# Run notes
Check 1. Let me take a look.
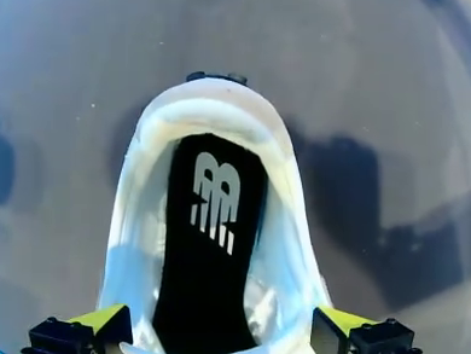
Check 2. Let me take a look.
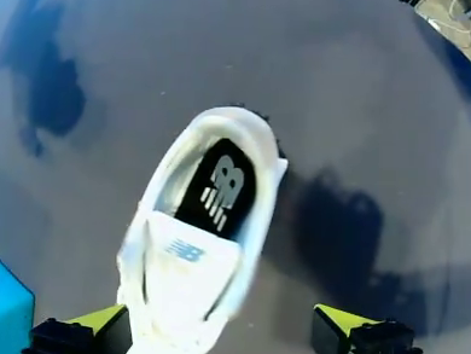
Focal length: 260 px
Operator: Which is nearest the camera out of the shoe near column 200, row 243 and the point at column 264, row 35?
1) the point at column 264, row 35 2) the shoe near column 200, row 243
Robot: 2
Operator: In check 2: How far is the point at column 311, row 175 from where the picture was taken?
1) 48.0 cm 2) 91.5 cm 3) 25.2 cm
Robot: 3
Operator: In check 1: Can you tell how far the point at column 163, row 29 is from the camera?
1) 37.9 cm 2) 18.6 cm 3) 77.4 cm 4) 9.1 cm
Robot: 2
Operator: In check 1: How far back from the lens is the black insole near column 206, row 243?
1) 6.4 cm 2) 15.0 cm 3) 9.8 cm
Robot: 2
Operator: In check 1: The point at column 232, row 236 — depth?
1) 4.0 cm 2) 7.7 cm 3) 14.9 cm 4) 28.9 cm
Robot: 3
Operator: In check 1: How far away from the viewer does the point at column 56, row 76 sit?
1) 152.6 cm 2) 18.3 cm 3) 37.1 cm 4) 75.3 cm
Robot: 2
